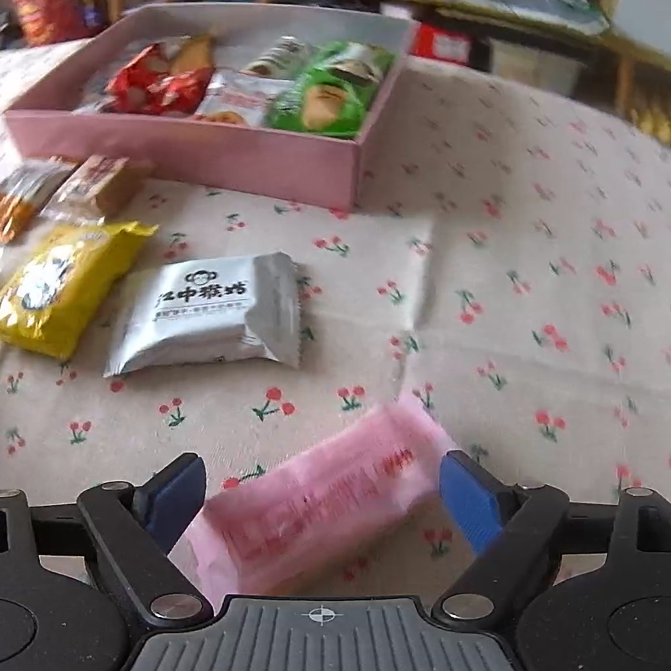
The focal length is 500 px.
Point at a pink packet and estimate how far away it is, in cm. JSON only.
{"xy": [323, 502], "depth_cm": 13.5}
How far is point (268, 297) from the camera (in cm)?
21.5
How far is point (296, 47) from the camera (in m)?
0.322
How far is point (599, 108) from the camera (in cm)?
91.5
